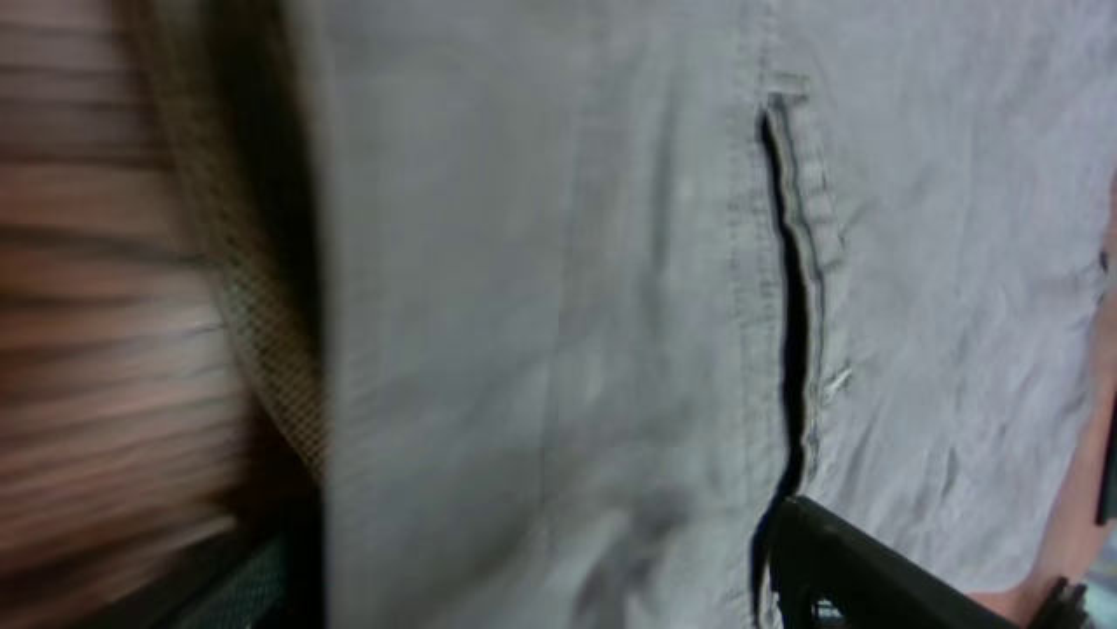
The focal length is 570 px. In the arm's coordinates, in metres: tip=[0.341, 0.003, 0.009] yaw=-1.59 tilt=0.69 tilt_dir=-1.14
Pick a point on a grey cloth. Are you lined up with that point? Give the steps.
Grey cloth: pixel (555, 268)
Spot straight below the gripper: (545, 510)
Offset right in the picture ≈ 0.001 m
Offset up in the picture ≈ 0.041 m
Picture right, in the arm's axes = (cos(yaw), sin(yaw)) = (cos(-1.59), sin(-1.59)) = (-0.019, -1.000)
Picture up, in the arm's axes = (-sin(yaw), cos(yaw)) = (1.000, -0.019)
Move = offset right × picture right + offset up × picture up = 0.001 × (-0.019, -1.000) + 0.041 × (1.000, -0.019) = (0.041, -0.002) m
Target = tip + move = (0.341, 0.003) + (0.041, -0.002) = (0.382, 0.001) m
Length of the move = √(0.041² + (-0.002)²) = 0.041 m
Lined up (within 0.02 m)? 0.041 ≥ 0.02, so no
